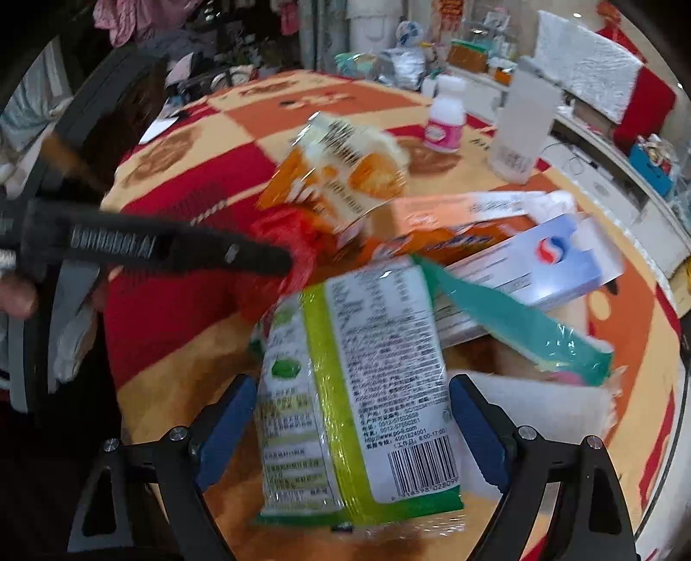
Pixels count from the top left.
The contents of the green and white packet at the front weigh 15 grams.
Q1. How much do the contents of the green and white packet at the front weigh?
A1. The contents weigh 15 grams.

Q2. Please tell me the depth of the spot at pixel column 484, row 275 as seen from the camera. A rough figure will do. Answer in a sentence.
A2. Seen from the camera, the spot at pixel column 484, row 275 lies at a depth of 0.13 meters.

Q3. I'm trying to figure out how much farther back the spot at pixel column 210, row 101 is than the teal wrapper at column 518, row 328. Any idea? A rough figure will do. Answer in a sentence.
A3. Relative to the teal wrapper at column 518, row 328, the spot at pixel column 210, row 101 is further back by 0.40 meters.

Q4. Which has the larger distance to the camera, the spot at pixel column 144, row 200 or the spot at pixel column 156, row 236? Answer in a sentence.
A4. Seen from the camera, of the spot at pixel column 144, row 200 and the spot at pixel column 156, row 236 the further one is the spot at pixel column 144, row 200.

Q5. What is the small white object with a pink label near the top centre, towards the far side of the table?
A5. A small plastic bottle

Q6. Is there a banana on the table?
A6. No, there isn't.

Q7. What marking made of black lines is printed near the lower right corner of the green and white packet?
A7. A barcode is printed there.

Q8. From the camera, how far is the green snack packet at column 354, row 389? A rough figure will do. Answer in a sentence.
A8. Along the camera's viewing axis, the green snack packet at column 354, row 389 is 0.10 meters out.

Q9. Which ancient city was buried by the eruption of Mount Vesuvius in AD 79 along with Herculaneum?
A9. Pompeii

